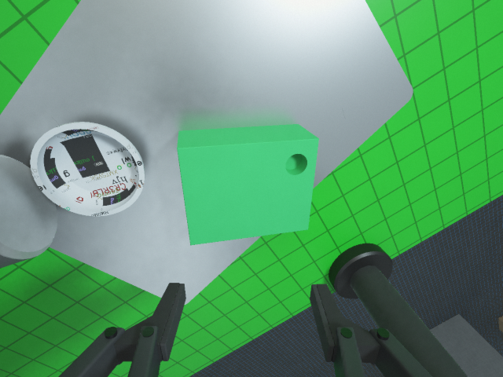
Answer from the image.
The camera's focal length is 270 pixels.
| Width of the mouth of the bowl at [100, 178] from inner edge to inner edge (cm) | 7.6 centimetres |
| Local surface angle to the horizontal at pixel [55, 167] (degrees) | 48 degrees |
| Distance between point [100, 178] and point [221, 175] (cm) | 11.7 centimetres |
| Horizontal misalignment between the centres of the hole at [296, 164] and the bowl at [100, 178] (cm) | 17.4 centimetres |
